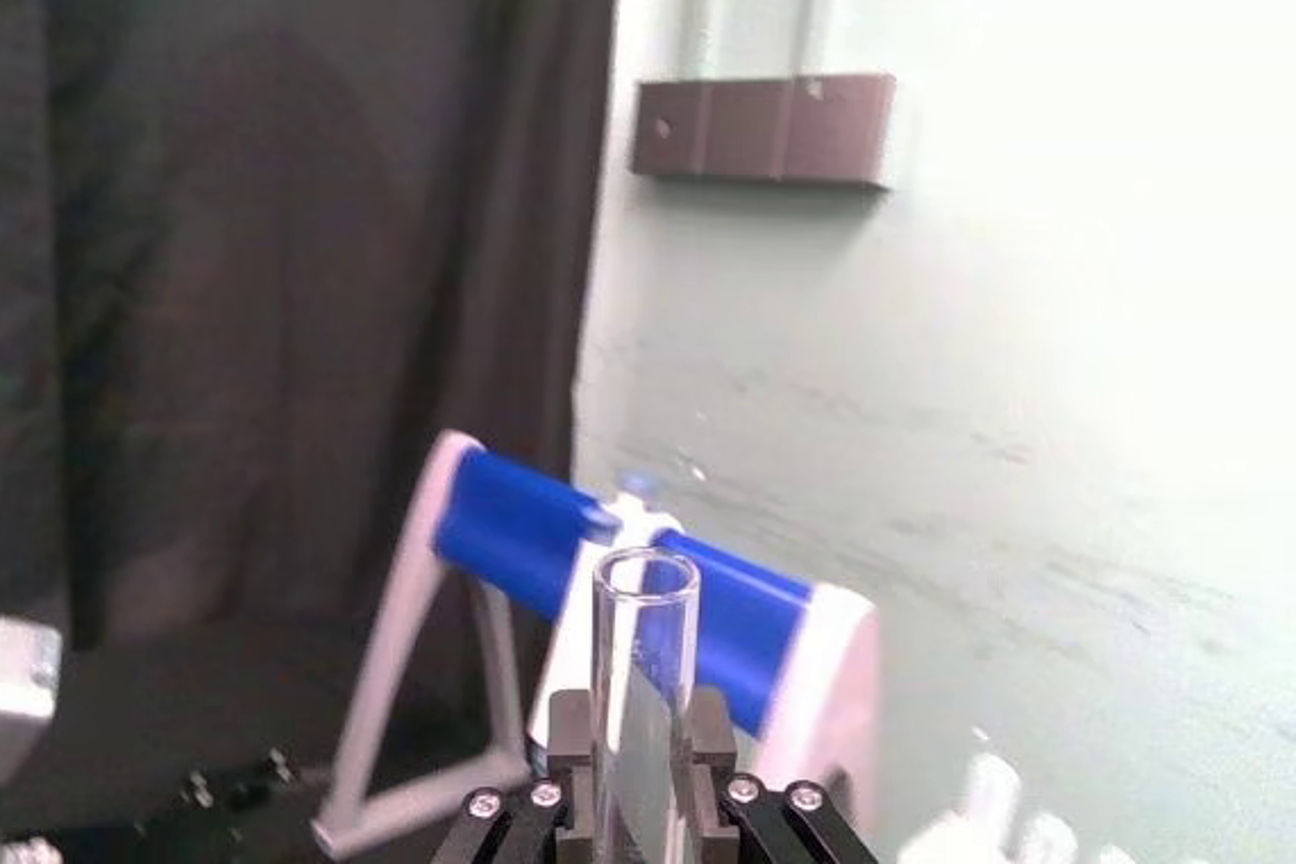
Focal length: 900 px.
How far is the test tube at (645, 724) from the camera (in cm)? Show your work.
True span: about 1.4 cm
Edges: (592, 724), (685, 725)
Apparent span = sqrt((685 - 592)^2 + (725 - 724)^2) = 93 px
Distance from the camera = focal length * true span / apparent span = 900 * 1.4 / 93 = 13.5 cm
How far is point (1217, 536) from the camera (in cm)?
61.0
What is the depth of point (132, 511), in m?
0.789
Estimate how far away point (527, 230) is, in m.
0.909
